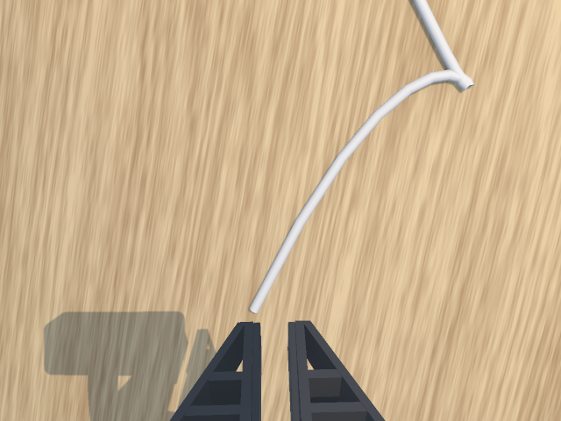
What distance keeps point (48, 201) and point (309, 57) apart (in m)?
0.18

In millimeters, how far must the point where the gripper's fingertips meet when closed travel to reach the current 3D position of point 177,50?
212

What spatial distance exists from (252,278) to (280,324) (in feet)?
0.11

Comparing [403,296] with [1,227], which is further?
[1,227]

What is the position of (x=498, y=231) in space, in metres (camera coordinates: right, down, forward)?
(0.121, 0.012, 0.264)

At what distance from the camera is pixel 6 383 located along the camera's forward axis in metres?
0.31

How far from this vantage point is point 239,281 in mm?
285

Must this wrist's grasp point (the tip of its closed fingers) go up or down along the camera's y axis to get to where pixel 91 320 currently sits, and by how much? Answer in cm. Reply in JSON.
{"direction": "down", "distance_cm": 3.9}

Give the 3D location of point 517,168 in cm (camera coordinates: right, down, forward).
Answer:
(13.0, -2.3, 26.0)

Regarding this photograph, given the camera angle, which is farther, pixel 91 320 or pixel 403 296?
pixel 91 320

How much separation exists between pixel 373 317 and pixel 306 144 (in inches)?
4.25

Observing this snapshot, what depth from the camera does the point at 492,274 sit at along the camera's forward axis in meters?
0.27

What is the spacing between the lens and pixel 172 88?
0.917 feet

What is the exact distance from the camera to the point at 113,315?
0.975ft

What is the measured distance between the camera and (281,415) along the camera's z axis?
28.9cm

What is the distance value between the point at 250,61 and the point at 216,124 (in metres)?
0.04

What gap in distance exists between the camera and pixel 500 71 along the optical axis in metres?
0.26

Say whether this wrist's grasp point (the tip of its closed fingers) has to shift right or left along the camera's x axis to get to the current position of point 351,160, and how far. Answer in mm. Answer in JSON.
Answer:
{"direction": "right", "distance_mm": 42}

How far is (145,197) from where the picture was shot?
0.29 meters

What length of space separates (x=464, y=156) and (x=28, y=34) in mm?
267

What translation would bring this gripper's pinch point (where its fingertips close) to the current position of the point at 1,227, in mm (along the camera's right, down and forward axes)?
(-176, -20, 186)

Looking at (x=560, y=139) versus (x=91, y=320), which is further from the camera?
(x=91, y=320)

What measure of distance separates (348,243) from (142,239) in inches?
4.92

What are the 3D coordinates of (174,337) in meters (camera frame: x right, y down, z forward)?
(-0.065, 0.078, 0.293)

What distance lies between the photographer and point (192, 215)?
0.28 metres
